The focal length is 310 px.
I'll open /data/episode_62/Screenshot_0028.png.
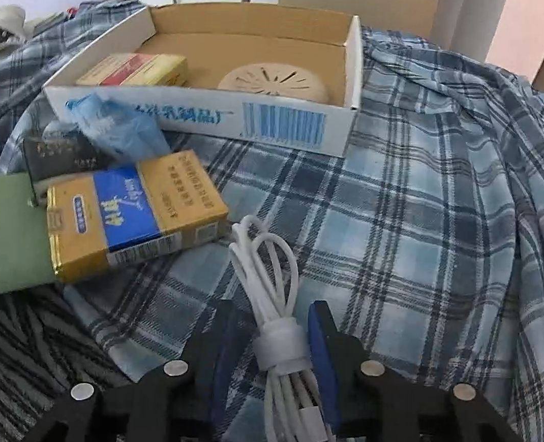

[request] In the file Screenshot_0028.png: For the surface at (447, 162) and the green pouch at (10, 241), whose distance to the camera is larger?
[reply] the surface at (447, 162)
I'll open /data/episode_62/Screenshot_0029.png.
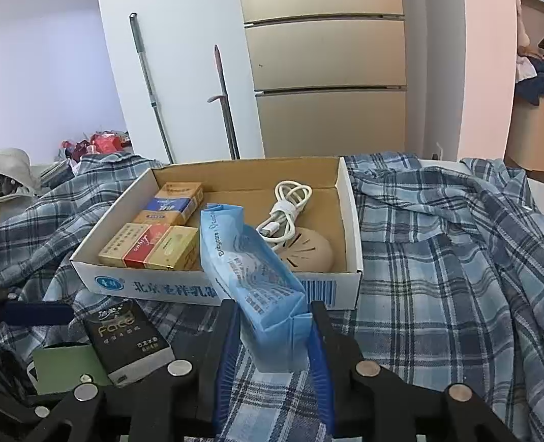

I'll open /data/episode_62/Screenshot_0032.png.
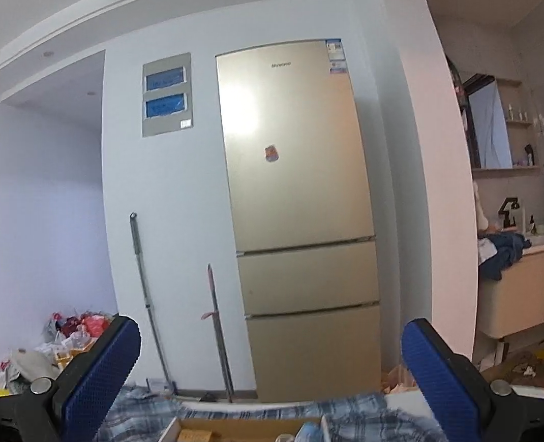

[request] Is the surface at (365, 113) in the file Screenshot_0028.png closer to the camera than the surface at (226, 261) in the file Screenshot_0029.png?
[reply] nope
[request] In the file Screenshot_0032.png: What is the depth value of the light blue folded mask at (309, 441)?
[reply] 35.2 cm
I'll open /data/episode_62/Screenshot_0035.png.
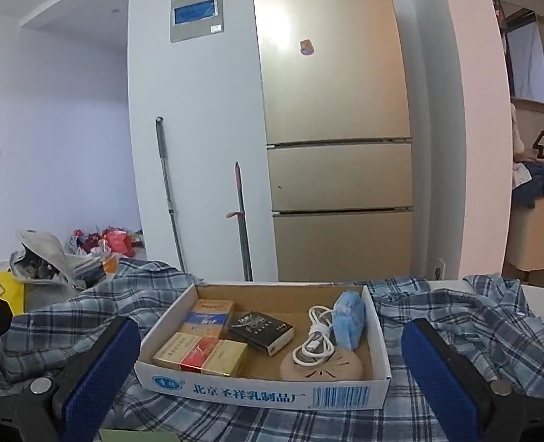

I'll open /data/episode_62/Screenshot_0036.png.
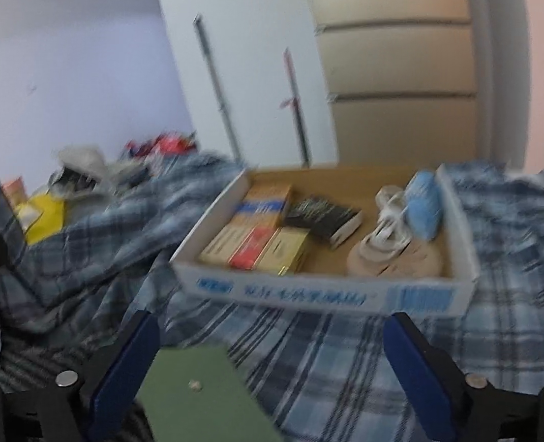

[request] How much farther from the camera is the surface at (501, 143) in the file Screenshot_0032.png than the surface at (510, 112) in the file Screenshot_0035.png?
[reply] 57.5 cm
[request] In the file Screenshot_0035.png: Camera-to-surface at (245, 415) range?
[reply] 24.3 cm
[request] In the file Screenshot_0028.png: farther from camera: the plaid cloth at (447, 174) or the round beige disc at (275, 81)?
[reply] the round beige disc
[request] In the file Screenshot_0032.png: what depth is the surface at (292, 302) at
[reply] 115.6 cm
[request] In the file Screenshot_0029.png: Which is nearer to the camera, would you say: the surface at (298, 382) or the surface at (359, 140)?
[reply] the surface at (298, 382)
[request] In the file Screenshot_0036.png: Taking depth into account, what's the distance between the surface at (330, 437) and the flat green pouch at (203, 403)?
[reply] 7.8 cm
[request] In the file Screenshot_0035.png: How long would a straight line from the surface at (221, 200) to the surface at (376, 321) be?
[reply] 150.6 cm
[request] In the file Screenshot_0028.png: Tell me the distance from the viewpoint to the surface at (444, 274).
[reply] 15.0 cm
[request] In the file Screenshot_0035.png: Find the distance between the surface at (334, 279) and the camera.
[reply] 118.6 cm
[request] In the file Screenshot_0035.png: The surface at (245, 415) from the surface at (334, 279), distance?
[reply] 98.1 cm
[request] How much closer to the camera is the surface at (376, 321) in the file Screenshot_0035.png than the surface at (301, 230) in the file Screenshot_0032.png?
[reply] 83.8 cm
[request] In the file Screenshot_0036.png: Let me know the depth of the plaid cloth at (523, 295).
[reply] 19.2 cm
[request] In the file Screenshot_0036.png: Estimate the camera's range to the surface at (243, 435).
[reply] 14.2 cm
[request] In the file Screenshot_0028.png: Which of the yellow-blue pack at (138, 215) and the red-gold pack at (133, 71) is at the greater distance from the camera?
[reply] the red-gold pack
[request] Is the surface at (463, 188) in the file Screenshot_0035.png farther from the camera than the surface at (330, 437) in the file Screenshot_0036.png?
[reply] yep
